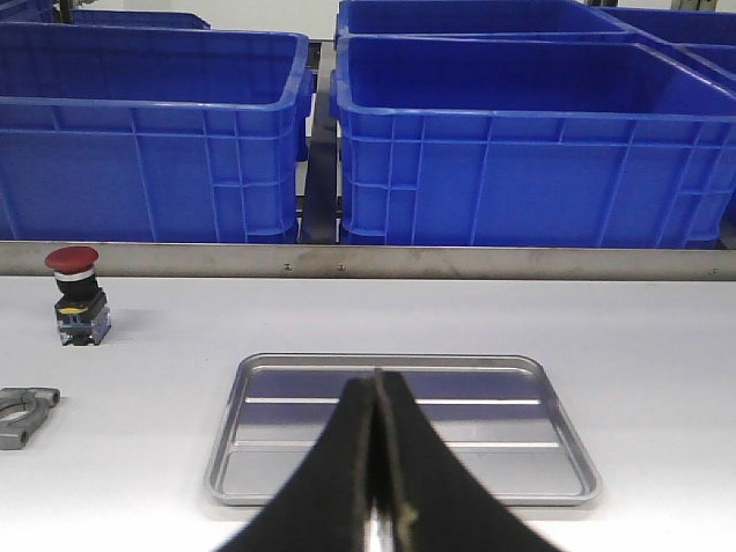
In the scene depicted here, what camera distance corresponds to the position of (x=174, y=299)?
55.4 centimetres

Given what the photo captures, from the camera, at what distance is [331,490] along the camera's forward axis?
7.5 centimetres

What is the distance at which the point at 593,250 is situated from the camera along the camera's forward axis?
606 mm

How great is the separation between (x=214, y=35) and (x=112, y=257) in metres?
0.36

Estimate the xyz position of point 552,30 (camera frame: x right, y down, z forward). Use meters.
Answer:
(0.348, -0.463, 1.076)

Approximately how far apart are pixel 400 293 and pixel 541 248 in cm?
15.9

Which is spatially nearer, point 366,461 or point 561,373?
point 366,461

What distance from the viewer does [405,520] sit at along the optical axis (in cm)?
6.8

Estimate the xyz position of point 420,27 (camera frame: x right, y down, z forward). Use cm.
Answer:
(10.0, -47.2, 107.7)

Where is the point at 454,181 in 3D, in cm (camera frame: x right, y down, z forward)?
(8.6, -9.5, 56.7)

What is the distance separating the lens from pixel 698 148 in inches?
21.63

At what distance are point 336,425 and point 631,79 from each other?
0.85 meters

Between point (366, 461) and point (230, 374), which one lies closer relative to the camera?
point (366, 461)

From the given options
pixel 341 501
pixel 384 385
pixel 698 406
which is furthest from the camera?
pixel 698 406

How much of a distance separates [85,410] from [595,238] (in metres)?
0.51

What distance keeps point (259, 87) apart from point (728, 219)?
2.055 ft

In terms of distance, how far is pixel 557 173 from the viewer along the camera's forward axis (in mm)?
564

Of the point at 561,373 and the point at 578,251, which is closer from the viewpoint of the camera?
the point at 561,373

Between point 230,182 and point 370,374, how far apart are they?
9.54 inches

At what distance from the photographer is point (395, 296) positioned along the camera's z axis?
570 mm

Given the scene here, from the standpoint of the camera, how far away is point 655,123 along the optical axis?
532 millimetres

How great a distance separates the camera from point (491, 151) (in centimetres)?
54.9

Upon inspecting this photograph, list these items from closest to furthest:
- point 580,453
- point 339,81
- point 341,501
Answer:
point 341,501 < point 580,453 < point 339,81
